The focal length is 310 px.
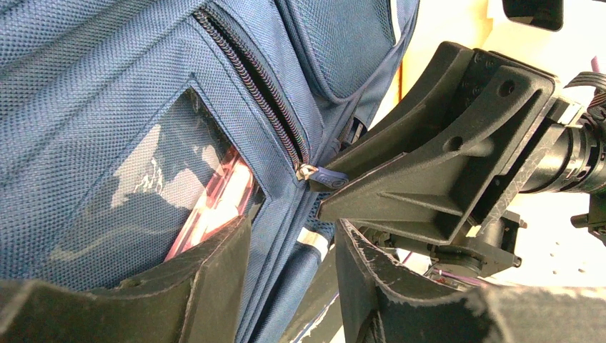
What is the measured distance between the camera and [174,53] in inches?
4.12

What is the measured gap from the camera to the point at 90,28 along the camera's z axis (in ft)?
0.279

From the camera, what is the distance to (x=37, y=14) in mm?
74

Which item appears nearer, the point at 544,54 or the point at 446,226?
the point at 544,54

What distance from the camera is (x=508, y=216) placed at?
0.375 m

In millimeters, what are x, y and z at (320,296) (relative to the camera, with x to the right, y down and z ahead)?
(14, 129, 321)

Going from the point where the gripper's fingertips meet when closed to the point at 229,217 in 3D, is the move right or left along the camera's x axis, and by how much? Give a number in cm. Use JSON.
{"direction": "left", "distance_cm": 2.8}

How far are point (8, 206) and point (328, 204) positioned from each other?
0.133m

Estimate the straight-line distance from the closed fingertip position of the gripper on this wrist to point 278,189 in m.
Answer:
0.027

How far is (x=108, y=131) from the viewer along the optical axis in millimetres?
88

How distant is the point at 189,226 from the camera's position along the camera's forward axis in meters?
0.127

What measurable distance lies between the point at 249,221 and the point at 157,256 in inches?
1.64

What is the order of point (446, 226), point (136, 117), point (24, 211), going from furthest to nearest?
point (446, 226), point (136, 117), point (24, 211)

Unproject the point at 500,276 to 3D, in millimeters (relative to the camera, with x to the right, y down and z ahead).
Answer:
(230, 123, 362)

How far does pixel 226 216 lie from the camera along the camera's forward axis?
141mm

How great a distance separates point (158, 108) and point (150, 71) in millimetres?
12

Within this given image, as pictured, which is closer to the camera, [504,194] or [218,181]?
[218,181]

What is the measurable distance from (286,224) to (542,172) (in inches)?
6.04

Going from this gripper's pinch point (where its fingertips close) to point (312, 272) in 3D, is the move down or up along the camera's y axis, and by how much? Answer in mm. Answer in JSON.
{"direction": "down", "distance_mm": 45}

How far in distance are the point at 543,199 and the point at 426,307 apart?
0.412m

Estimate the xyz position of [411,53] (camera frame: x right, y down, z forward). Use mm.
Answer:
(132, -151, 388)

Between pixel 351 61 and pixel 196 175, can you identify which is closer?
pixel 196 175

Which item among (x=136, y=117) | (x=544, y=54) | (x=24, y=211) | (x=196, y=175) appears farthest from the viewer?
(x=544, y=54)

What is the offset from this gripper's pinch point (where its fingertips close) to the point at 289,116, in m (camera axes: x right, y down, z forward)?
(-0.001, -0.053, 0.009)

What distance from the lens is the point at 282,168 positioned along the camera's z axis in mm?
168

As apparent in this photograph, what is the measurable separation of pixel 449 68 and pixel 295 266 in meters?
0.154

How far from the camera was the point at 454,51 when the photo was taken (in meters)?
0.175
